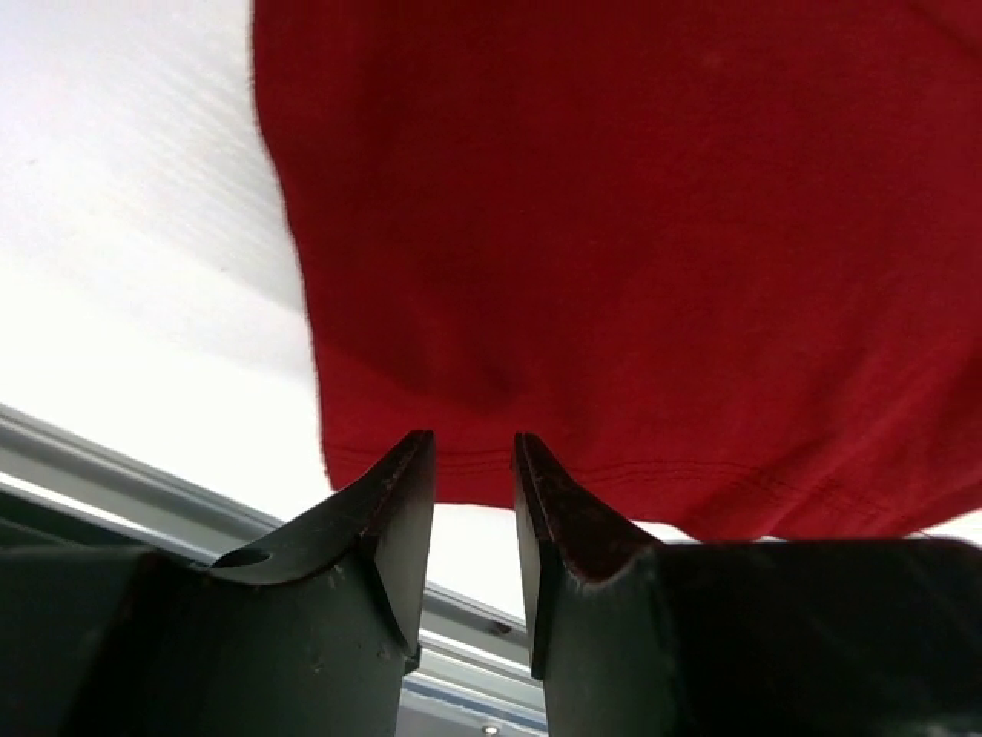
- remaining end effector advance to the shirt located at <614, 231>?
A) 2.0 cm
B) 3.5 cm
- A
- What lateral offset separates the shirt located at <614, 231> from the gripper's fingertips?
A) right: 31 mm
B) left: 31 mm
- A
